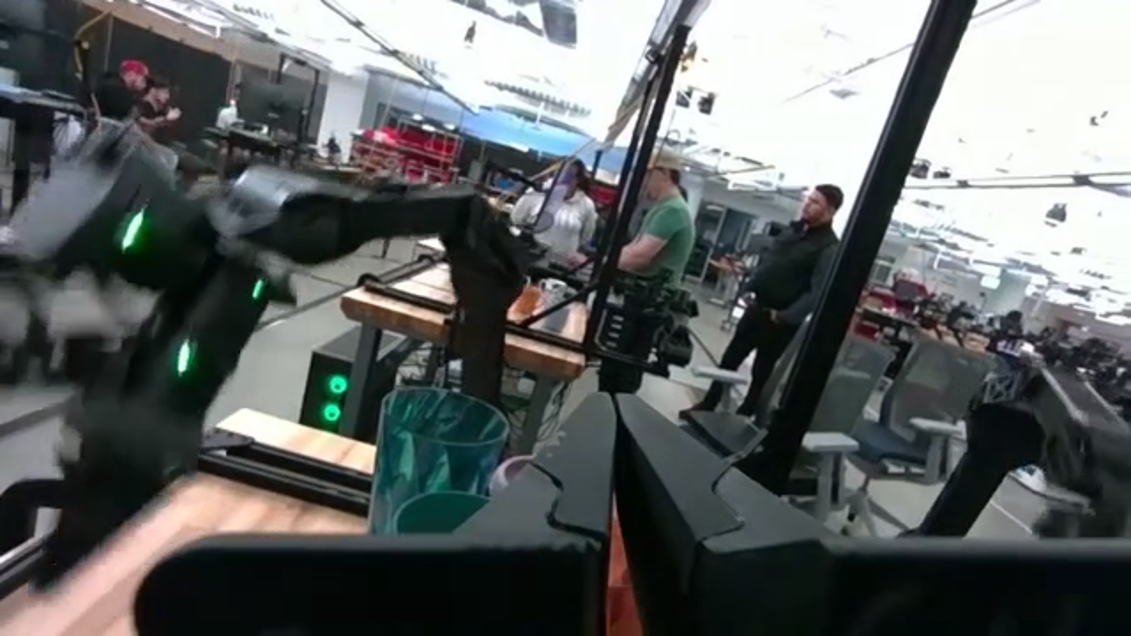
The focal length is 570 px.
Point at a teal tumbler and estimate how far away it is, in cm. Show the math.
Location: (449, 465)
Endpoints: (377, 457), (493, 469)
Span in the image = sqrt((493 - 377)^2 + (469 - 457)^2) = 117 px
Actual span ≈ 8.3 cm
Distance from the camera = focal length * actual span / span in the image = 570 * 8.3 / 117 = 40.4 cm
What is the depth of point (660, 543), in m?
0.073
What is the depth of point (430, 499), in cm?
36.7
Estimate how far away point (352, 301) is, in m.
1.754
